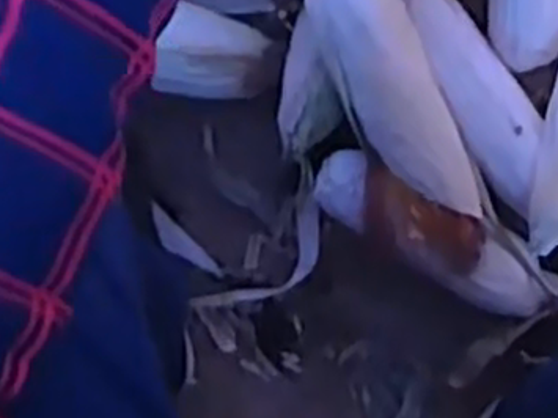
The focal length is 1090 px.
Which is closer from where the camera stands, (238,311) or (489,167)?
(489,167)

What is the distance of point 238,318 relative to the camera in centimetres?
79.1

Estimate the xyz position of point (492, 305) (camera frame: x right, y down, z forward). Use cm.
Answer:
(14.7, 6.7, 73.8)

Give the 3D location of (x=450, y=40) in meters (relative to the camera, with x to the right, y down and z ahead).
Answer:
(0.109, -0.108, 0.689)

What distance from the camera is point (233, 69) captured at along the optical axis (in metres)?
0.724

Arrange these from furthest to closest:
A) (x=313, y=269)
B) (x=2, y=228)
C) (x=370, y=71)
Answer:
1. (x=313, y=269)
2. (x=370, y=71)
3. (x=2, y=228)

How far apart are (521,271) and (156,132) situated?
0.266 metres

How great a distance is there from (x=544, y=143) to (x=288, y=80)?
6.87 inches

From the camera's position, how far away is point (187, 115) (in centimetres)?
75.6

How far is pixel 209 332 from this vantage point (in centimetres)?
78.9

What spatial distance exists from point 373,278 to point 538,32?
213mm

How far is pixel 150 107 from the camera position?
2.480ft

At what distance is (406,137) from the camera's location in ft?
2.207

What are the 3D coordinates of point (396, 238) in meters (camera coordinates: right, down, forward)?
(0.077, 0.019, 0.714)

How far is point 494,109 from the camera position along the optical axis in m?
0.697

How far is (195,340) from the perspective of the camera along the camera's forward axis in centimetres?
78.9

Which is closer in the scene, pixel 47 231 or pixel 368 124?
pixel 47 231

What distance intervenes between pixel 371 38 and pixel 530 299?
221 millimetres

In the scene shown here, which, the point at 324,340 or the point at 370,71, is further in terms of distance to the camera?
the point at 324,340

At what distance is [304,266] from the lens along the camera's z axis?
76.1cm

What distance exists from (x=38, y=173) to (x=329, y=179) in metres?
0.435

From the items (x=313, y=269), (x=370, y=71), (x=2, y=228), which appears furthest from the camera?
(x=313, y=269)
